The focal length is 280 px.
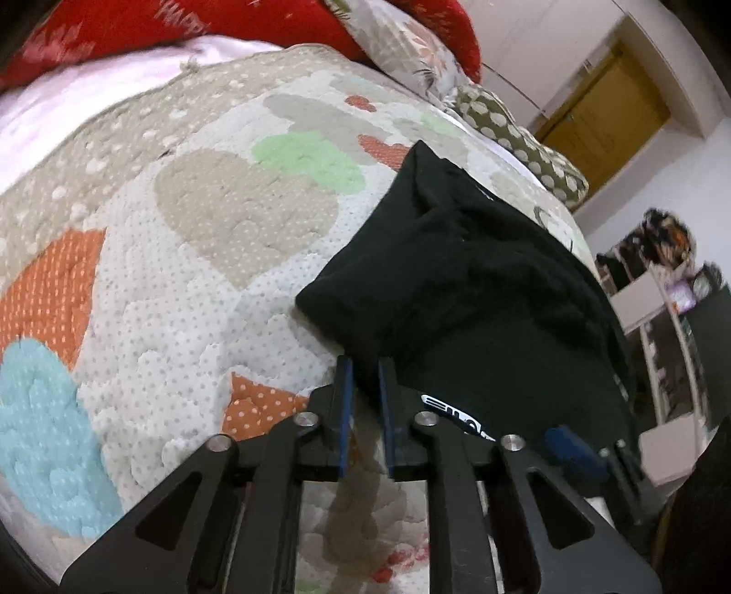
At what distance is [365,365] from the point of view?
0.12 m

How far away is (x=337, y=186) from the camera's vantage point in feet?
0.66

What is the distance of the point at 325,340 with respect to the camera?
0.13 meters

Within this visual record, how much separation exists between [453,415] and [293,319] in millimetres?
93

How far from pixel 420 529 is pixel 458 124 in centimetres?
66.3

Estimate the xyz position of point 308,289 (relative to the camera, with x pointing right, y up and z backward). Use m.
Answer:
(-0.026, 0.005, -0.134)

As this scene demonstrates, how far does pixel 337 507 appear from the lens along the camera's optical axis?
0.10m

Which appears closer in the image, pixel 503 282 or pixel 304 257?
pixel 304 257

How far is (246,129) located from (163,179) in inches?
3.67

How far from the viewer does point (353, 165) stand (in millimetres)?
226

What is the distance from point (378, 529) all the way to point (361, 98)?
17.73 inches

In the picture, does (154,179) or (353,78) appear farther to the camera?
(353,78)

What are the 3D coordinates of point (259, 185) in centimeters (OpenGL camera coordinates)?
(-6.8, 7.6, -16.8)

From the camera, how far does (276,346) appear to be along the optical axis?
0.12m

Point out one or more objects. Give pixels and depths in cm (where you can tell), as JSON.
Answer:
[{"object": "heart-patterned quilt", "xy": [205, 274], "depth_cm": 12.4}, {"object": "black pants", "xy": [474, 292], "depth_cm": 17.4}, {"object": "wooden door", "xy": [603, 114]}, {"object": "floral pillow", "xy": [401, 50]}, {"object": "spotted pillow", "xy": [521, 146], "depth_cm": 52.1}]

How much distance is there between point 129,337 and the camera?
0.09m

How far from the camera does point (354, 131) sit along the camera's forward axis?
10.45 inches

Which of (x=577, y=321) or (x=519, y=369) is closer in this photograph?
(x=519, y=369)
